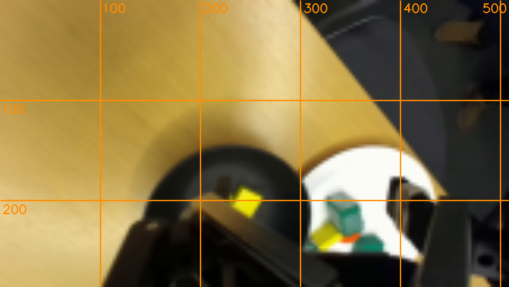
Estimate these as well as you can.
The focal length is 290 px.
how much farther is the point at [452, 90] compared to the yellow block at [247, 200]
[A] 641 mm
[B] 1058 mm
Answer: [B]
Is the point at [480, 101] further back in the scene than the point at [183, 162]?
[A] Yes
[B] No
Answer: [A]
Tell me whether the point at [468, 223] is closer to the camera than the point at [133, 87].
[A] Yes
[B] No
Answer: [A]
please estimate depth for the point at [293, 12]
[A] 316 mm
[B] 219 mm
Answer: [A]
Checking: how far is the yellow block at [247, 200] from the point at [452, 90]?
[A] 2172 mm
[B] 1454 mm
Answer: [B]
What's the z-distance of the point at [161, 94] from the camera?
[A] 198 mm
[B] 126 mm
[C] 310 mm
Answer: [C]
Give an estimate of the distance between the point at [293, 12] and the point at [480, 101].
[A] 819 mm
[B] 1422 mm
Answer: [B]
